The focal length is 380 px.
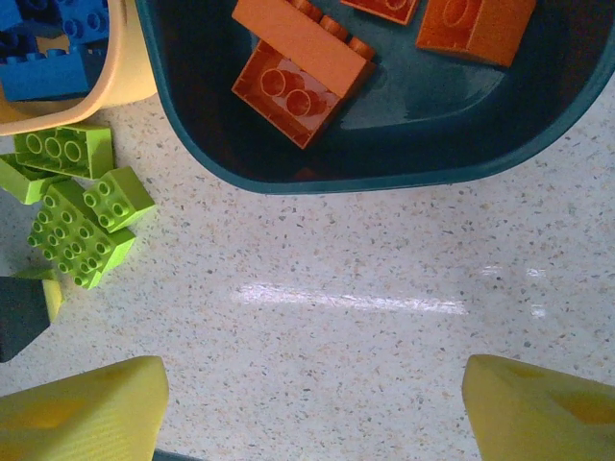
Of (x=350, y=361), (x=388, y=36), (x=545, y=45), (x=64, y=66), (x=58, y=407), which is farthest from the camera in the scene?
(x=350, y=361)

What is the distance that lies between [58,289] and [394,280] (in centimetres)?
26.3

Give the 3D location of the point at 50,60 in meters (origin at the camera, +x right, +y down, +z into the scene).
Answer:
(-0.142, -0.095, 0.205)

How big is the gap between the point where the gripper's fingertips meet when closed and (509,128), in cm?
12.6

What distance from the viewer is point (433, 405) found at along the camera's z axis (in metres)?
0.246

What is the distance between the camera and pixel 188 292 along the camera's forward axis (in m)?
0.276

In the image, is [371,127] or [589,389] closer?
[589,389]

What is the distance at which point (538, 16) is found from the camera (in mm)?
156

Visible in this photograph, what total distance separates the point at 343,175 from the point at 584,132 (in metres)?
0.118

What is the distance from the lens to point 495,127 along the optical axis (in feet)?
0.542

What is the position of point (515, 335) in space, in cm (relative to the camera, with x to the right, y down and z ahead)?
(11.8, 5.8, 21.4)

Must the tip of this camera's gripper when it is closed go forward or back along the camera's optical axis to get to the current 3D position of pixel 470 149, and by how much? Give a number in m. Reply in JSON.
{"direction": "forward", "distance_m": 0.058}

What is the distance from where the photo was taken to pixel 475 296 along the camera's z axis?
21.3cm

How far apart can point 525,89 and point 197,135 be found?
5.64 inches

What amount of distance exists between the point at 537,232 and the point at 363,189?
0.110m

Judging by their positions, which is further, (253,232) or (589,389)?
(253,232)

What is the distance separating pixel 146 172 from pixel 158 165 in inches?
0.45

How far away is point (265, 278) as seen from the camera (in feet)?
0.826

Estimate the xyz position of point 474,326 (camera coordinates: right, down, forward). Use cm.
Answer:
(9.7, 5.4, 21.9)

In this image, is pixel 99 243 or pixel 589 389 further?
pixel 99 243

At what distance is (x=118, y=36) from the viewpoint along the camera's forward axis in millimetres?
153

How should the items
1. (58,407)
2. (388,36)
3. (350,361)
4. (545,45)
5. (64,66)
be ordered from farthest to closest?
1. (350,361)
2. (64,66)
3. (388,36)
4. (545,45)
5. (58,407)

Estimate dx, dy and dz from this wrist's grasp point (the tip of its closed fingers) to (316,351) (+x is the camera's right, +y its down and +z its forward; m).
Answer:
(0.004, 0.047, 0.166)

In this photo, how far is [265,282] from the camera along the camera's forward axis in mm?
253

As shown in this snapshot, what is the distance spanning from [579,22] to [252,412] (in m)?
0.307

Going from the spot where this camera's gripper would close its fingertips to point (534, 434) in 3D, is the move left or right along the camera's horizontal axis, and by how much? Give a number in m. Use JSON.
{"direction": "right", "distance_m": 0.039}

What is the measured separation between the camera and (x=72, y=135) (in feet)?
0.779
